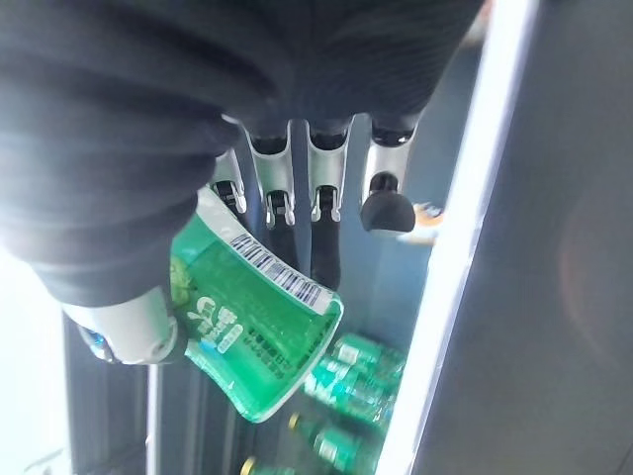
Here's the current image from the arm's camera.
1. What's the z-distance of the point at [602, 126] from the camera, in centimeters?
Its depth is about 35.9 centimeters.
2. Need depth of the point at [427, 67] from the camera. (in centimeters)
6.8 centimeters, roughly.
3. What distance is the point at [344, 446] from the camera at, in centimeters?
It's about 54.8 centimeters away.
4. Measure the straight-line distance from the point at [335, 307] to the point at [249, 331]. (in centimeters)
approx 3.6 centimeters
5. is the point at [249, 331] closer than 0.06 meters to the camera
no
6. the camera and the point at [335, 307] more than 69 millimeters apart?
yes
